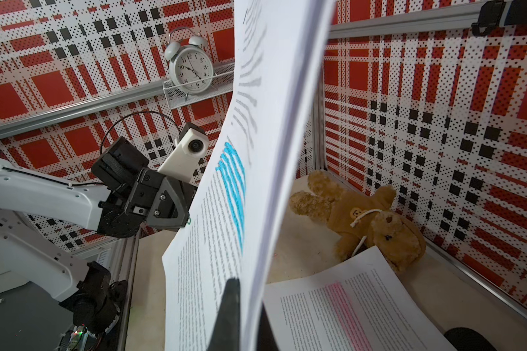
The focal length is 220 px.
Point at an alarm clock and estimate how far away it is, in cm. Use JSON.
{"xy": [191, 71], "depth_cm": 58.3}
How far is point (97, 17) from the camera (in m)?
0.547
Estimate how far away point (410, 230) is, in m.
0.476
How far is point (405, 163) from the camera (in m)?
0.570
